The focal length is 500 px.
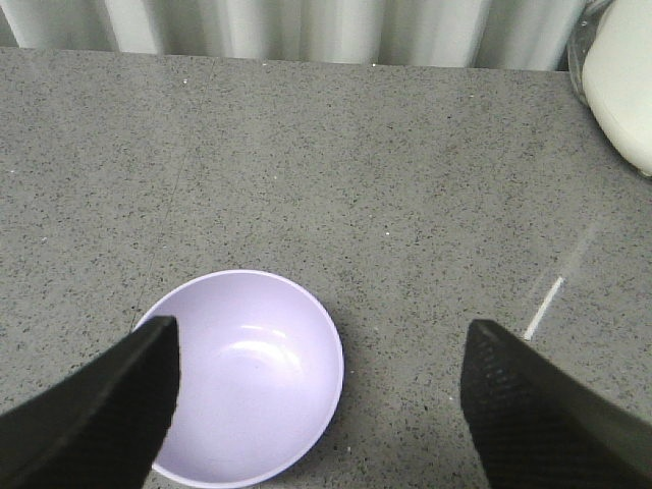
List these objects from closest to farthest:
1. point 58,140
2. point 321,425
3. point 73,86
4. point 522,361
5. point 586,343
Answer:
point 522,361 → point 321,425 → point 586,343 → point 58,140 → point 73,86

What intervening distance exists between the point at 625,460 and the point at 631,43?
1.632ft

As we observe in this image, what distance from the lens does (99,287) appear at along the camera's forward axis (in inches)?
15.88

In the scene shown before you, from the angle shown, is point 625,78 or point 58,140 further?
point 58,140

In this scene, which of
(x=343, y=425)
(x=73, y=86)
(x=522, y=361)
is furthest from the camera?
(x=73, y=86)

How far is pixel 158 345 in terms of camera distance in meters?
0.10

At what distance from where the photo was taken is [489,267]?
426mm

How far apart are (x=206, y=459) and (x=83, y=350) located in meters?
0.14

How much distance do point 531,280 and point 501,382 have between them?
348 mm

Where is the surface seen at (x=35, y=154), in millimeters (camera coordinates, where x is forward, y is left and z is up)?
(496, 283, 71)

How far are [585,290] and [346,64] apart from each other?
1.197 feet

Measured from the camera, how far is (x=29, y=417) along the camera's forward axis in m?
0.07

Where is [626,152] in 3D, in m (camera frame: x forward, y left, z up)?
(0.485, -0.286, 0.072)

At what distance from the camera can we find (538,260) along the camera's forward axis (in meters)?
0.43

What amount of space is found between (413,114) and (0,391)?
446mm

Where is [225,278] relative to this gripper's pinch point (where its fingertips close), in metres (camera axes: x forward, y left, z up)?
(0.222, 0.068, -0.005)

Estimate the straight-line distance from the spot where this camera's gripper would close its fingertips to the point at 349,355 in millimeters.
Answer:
258

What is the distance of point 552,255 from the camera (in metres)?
0.44

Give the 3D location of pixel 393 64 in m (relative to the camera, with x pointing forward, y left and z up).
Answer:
(0.629, -0.084, 0.202)

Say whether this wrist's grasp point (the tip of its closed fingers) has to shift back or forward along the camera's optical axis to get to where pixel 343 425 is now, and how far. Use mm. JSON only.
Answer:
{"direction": "forward", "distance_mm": 218}

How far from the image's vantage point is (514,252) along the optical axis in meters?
0.44

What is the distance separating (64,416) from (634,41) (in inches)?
20.75

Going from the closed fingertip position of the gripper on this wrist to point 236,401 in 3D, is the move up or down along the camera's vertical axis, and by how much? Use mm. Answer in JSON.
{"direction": "down", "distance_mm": 86}

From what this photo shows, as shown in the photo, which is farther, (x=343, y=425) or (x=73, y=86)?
(x=73, y=86)

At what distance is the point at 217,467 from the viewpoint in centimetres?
29.3

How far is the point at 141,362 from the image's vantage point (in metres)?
0.09

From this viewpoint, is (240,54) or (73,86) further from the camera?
(240,54)
